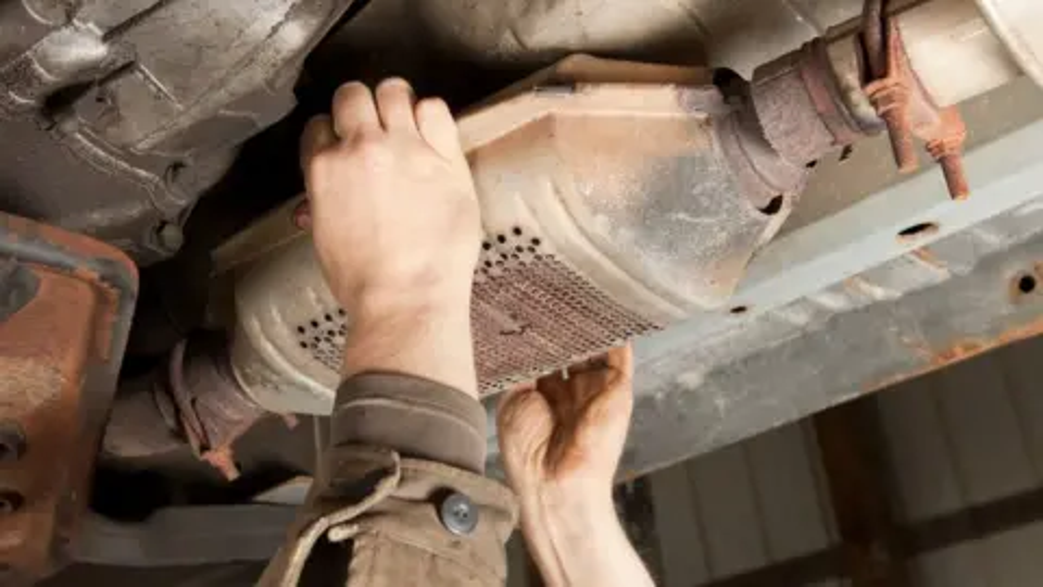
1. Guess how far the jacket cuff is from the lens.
1069 mm.
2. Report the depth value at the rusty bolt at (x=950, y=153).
1131 mm.
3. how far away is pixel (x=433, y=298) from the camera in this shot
1129 mm.
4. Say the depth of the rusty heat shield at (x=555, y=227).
1181 mm.
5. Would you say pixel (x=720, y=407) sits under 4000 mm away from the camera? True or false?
True.
